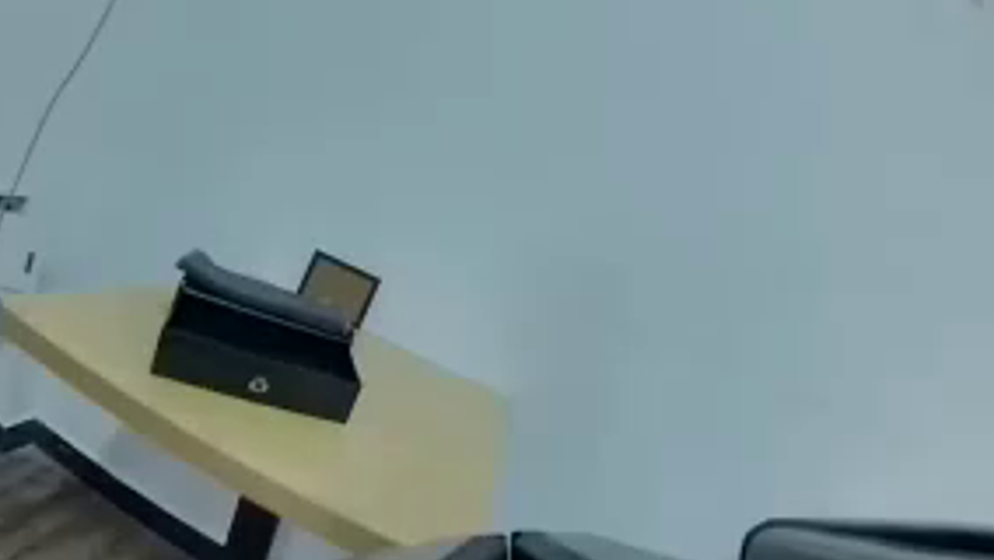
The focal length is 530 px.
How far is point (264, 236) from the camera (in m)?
1.06
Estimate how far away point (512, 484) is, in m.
1.04
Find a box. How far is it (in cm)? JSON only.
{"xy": [232, 351], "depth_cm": 53.4}
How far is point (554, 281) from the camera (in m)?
1.02
